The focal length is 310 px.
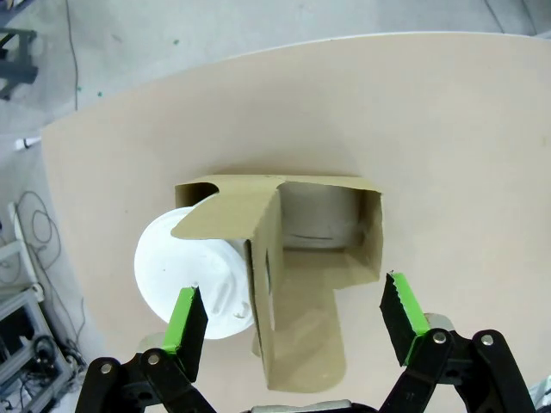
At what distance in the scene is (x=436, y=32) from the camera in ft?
0.95

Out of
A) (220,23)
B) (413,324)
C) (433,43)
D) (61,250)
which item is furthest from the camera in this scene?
(61,250)

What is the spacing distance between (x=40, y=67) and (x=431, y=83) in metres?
1.76

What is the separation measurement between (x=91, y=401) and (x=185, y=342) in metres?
0.04

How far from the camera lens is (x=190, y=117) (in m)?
0.33

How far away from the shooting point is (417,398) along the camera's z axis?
0.06 metres

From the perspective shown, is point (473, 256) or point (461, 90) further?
point (473, 256)

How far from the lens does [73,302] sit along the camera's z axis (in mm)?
1415

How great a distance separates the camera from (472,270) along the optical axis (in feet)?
1.10

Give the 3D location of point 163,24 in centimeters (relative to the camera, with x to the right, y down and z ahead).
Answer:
(-47.0, -78.3, 109.0)

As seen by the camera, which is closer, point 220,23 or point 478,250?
point 478,250

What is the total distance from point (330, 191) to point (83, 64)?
4.678ft

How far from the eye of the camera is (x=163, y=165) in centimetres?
34.3

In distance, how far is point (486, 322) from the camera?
1.146ft

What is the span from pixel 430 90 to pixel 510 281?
0.28m

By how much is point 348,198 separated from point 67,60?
1542 millimetres

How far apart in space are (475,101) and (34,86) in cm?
182.4

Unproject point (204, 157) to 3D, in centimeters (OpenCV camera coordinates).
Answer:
(-7.9, -6.0, 33.7)

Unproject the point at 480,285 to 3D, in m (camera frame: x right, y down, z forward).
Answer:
(0.269, 0.097, 0.340)

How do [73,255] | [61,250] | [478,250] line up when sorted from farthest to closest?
[61,250], [73,255], [478,250]

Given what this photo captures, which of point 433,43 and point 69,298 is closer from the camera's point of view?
point 433,43

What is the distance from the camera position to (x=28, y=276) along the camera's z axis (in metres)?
1.41

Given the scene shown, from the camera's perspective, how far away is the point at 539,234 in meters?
0.32
